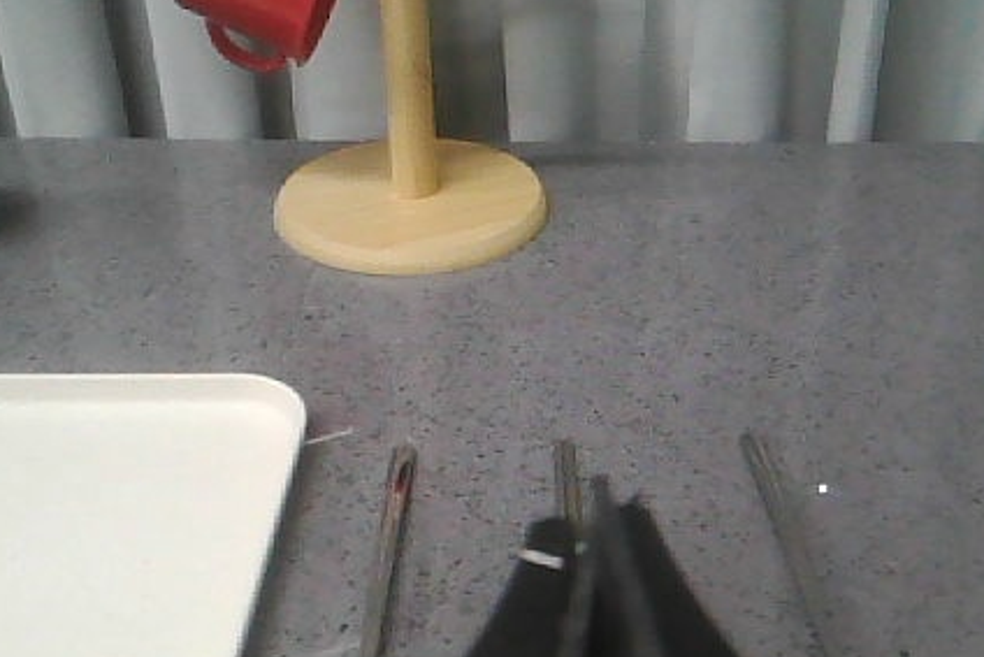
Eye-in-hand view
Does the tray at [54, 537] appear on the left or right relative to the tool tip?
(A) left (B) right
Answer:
(A) left
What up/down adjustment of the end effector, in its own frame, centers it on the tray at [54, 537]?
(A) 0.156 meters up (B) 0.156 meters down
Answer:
(B) 0.156 meters down
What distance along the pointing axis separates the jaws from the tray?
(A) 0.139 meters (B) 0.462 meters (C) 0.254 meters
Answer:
(C) 0.254 meters
